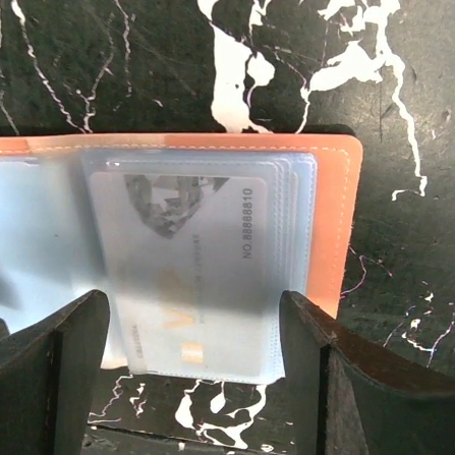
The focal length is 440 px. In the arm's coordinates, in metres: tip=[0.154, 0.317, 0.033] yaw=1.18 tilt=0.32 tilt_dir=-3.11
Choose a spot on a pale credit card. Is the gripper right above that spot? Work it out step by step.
Pale credit card: at (184, 234)
Where the gripper would land: (192, 292)
Gap right in the picture ≈ -0.002 m
Gap up in the picture ≈ 0.024 m
Picture right, in the arm's axes = (cos(yaw), sin(yaw)) = (cos(1.18), sin(1.18)) = (0.381, 0.925)
Picture up, in the arm's axes = (-sin(yaw), cos(yaw)) = (-0.925, 0.381)
Move = gap right × picture right + gap up × picture up = -0.002 × (0.381, 0.925) + 0.024 × (-0.925, 0.381) = (-0.023, 0.007) m
Target = tip + move = (0.154, 0.317) + (-0.023, 0.007) = (0.131, 0.324) m
Length of the move = √((-0.023)² + 0.007²) = 0.024 m
Lined up (within 0.02 m)? 0.024 ≥ 0.02, so no
